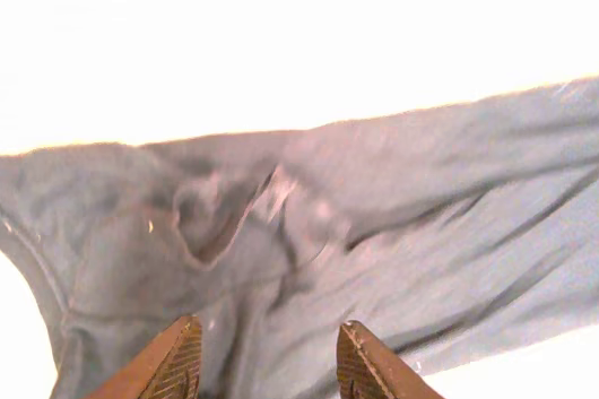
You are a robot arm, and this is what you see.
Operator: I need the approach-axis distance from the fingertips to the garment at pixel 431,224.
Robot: ~152mm
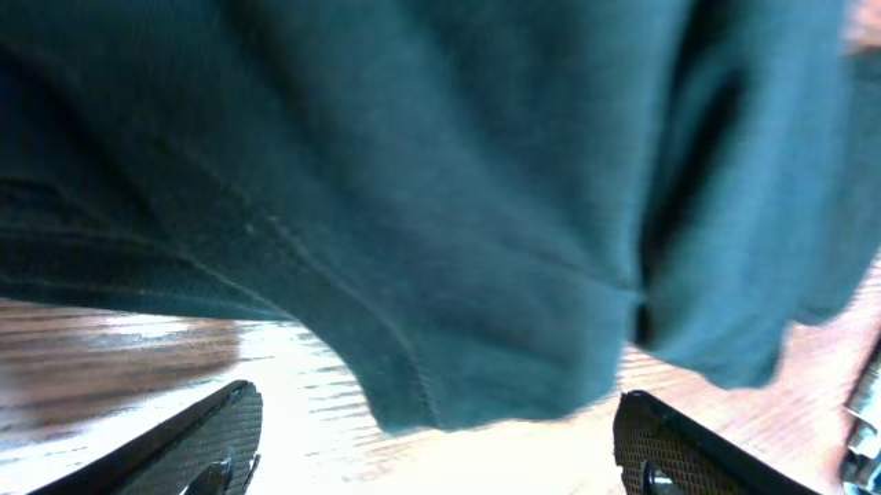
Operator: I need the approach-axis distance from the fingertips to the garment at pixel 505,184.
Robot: ~16mm
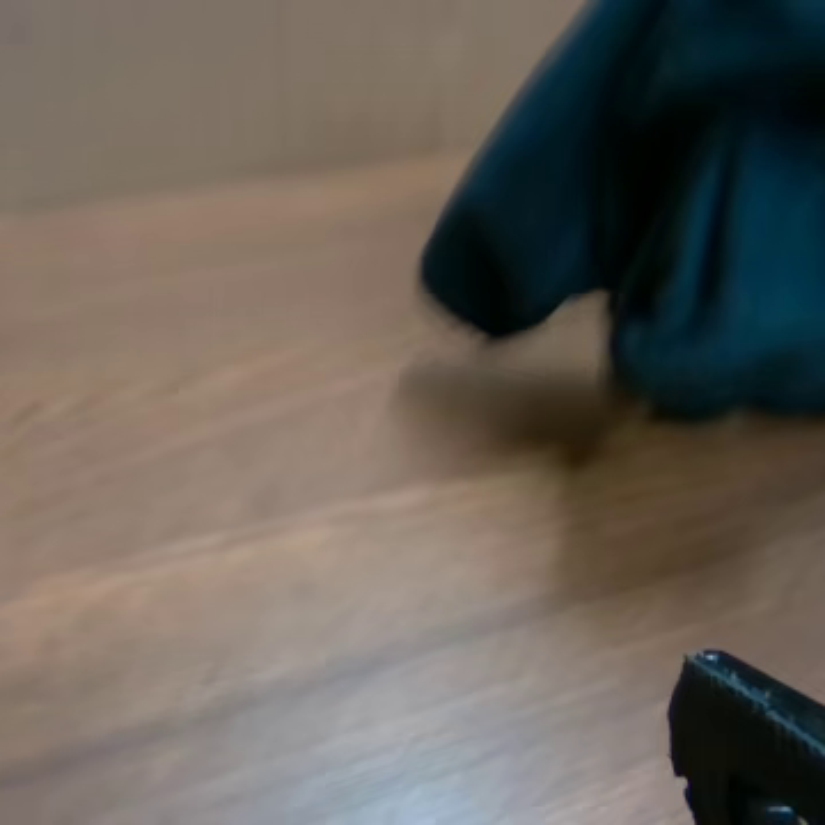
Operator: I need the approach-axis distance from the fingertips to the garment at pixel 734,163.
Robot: ~220mm
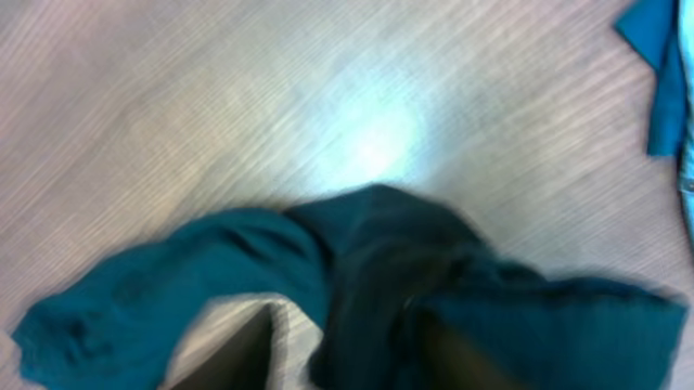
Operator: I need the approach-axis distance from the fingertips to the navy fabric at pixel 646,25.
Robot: ~199mm
